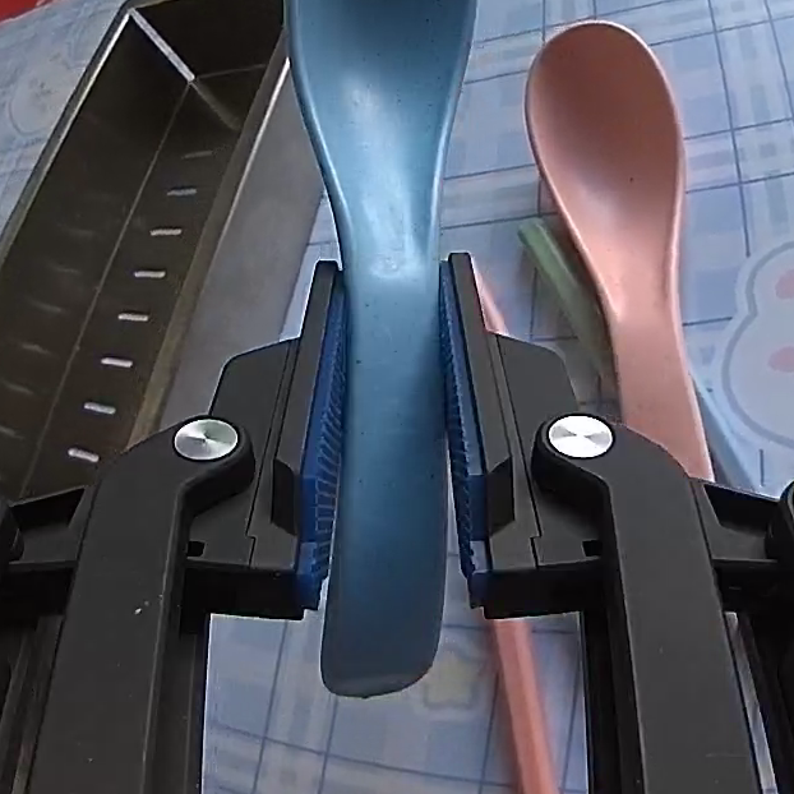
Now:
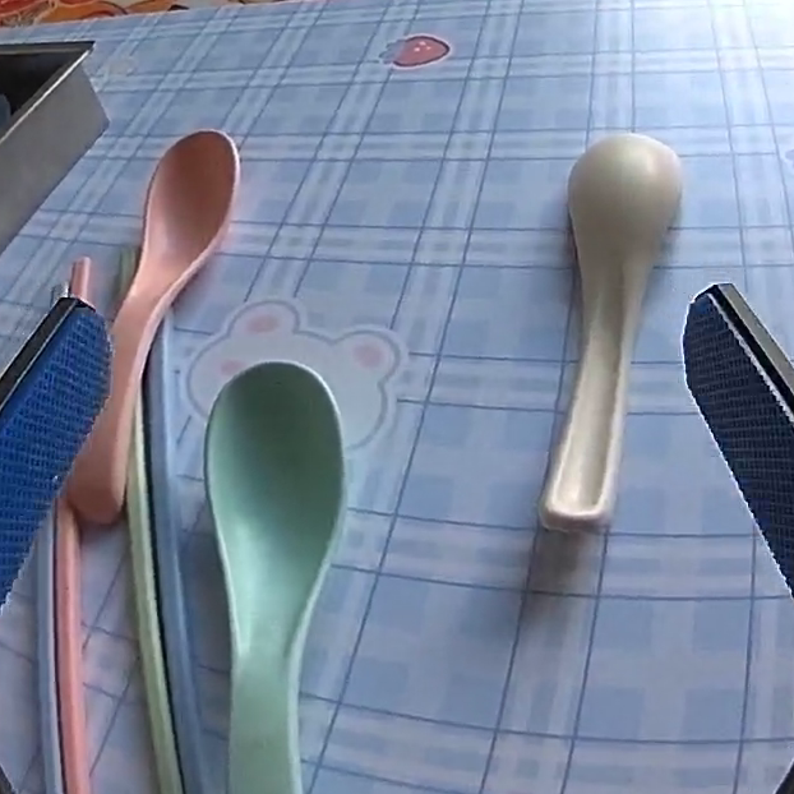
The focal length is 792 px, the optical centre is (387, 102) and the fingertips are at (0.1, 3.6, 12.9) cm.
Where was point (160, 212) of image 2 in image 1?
[565, 159]
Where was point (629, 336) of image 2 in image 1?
out of view
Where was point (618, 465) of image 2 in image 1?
out of view
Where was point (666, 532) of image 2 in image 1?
out of view
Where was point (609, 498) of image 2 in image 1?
out of view
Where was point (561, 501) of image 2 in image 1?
out of view
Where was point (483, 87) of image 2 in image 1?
out of view
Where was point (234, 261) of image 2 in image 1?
[699, 199]
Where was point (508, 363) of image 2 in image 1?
out of view
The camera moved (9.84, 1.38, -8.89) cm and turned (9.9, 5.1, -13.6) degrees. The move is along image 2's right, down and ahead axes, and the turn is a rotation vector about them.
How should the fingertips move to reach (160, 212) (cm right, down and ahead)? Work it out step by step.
Same point in image 1: (565, 159)
Lens distortion: small
Corrected for the turn = (565, 159) rotated by (-9.9, -5.1, 13.6) degrees = (462, 330)
Shift in x = 462 - 160 = 302 px
Pixels from centre = 462 - 387 = 75 px
Depth = (focal length × move right - pixels from centre × move ahead) / shift = (792 × 9.84 - 75 × (-8.89)) / 302 = (7793.28 - (-666.75)) / 302 = 8460.03 / 302 = 28.0 cm
Right of the camera ≈ -8.3 cm
Down from the camera ≈ 4.0 cm
Offset = (right, down, depth) - fingertips = (-8.3, 4.0, 28.0) - (0.1, 3.6, 12.9) = (-8.4, 0.4, 15.1) cm
Would closing now pinch that exact spot? no
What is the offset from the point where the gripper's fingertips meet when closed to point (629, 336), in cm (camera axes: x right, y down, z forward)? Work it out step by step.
Same point in image 1: out of view, so can't triangulate
Depth ≈ 19.5 cm
Right of the camera ≈ 6.4 cm
Down from the camera ≈ 6.2 cm
Offset = (right, down, depth) - fingertips = (6.4, 6.2, 19.5) - (0.1, 3.6, 12.9) = (6.3, 2.6, 6.6) cm
Would closing now pinch that exact spot? no
